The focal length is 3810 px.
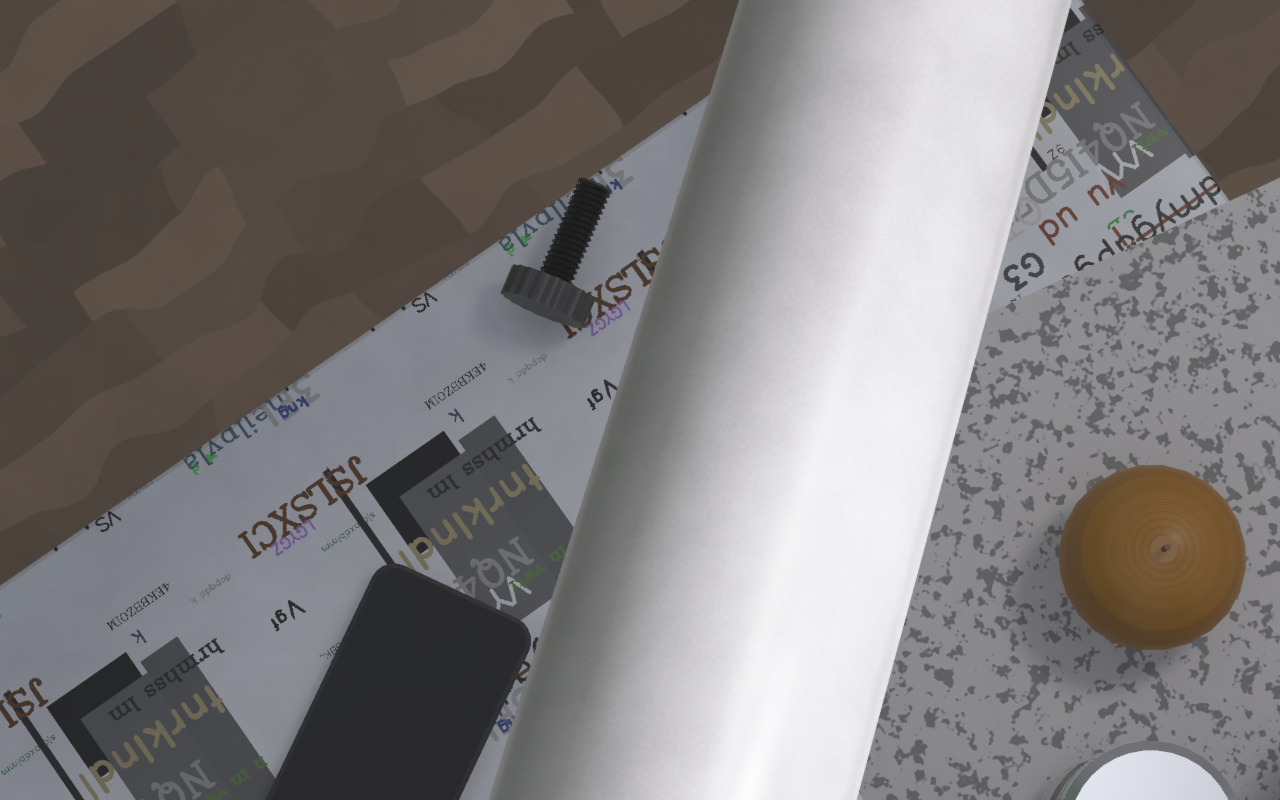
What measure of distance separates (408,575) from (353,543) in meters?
0.029

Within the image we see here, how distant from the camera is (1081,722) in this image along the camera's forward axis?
63.57 inches

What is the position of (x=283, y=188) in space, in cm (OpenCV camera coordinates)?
(-21.8, -12.9, 233.1)

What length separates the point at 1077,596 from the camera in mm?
1576

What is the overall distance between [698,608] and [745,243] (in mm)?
98

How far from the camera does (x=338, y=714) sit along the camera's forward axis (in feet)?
5.270

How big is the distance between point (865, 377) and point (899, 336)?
1.5 cm

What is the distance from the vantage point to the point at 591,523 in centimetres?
90.5

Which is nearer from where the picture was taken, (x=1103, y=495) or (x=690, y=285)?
(x=690, y=285)

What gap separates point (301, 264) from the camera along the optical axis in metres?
2.324

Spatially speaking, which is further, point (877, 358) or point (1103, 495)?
point (1103, 495)

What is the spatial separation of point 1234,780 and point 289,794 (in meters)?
0.399

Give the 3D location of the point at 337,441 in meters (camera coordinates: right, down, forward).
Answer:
(-0.129, 0.018, 1.631)

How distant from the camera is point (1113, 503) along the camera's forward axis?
1566 mm

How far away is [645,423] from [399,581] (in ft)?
2.352

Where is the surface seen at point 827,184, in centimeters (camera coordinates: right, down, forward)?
(4.5, -5.2, 92.3)

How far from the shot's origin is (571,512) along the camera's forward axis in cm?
162.7

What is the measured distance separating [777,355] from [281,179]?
145.6cm

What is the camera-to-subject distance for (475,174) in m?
2.332

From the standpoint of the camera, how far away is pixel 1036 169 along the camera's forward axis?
5.407 feet
